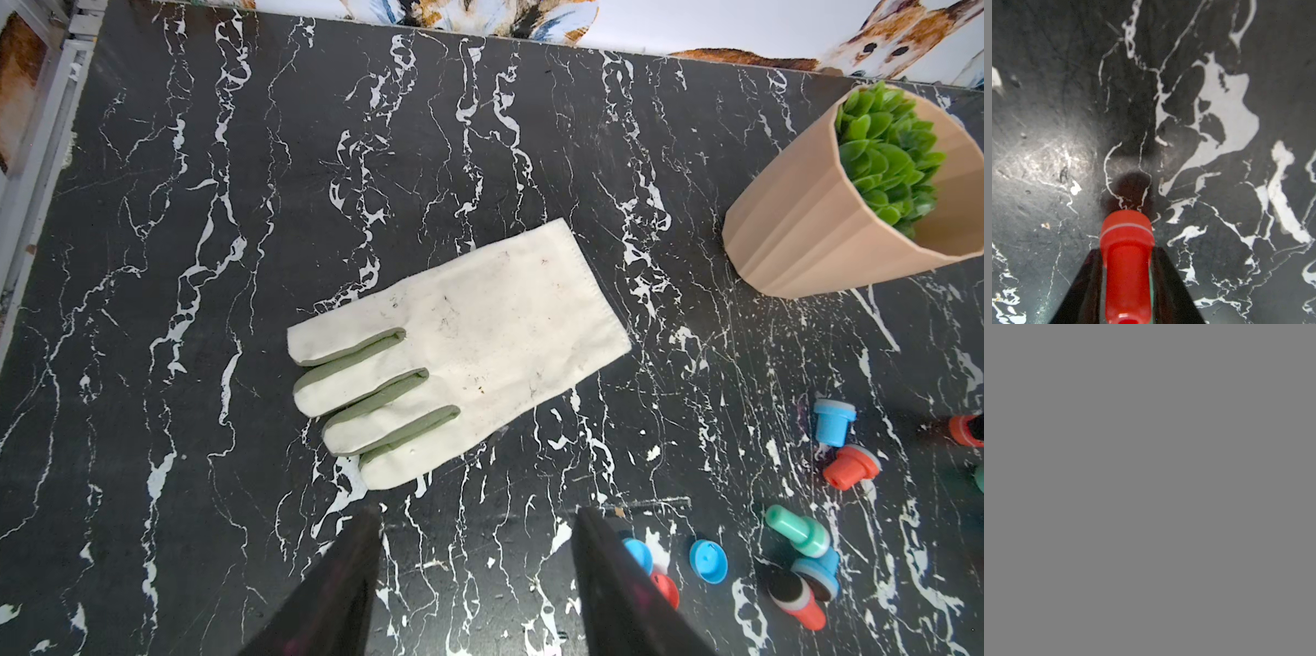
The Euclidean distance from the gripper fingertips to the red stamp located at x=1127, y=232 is 15 mm.
